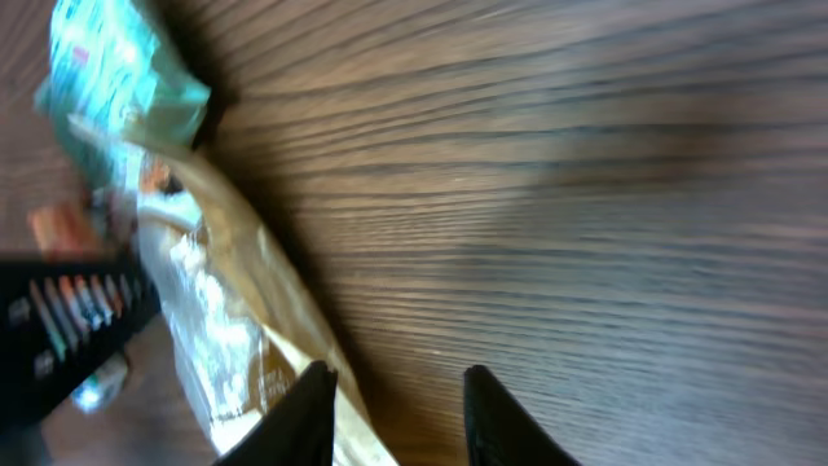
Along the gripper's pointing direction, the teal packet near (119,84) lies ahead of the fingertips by 0.095 metres.
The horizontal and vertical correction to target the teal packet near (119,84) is 0.111 metres to the left and 0.056 metres up.
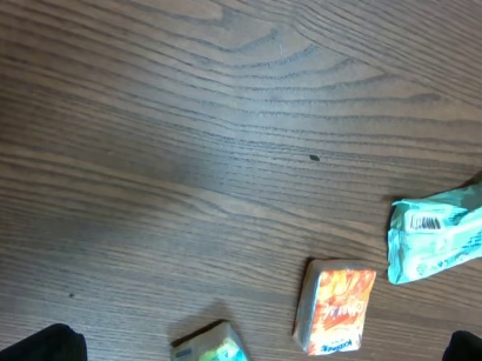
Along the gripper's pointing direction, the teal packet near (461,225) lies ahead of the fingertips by 0.203 metres.
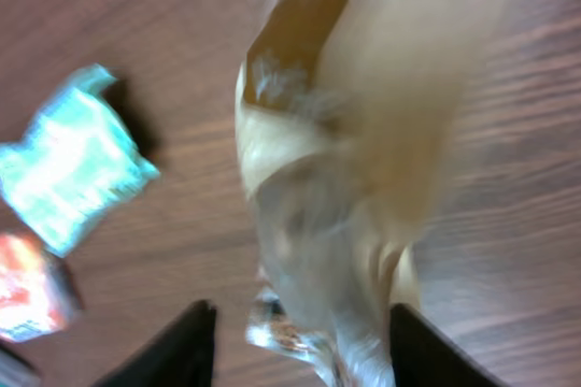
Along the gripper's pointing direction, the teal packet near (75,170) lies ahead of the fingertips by 0.126 metres.
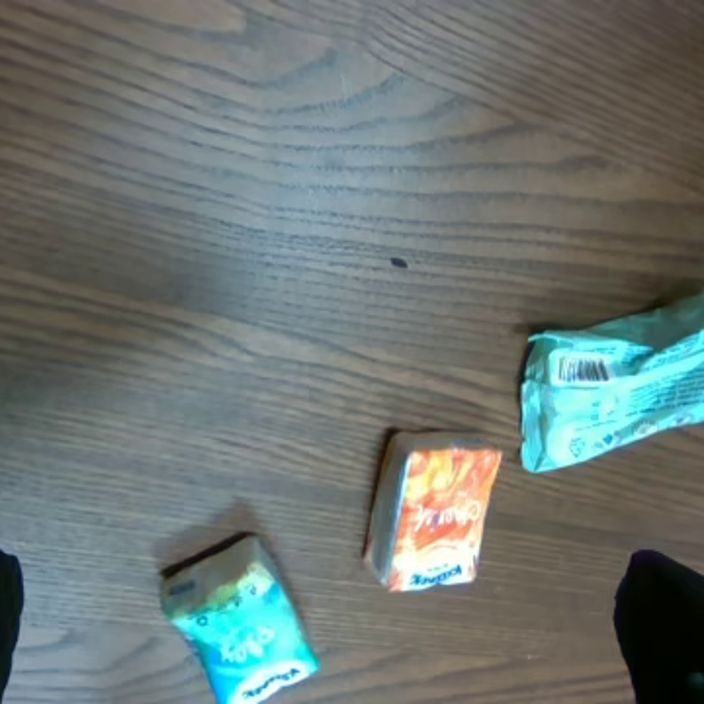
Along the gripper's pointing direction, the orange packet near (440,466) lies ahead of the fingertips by 0.173 metres.
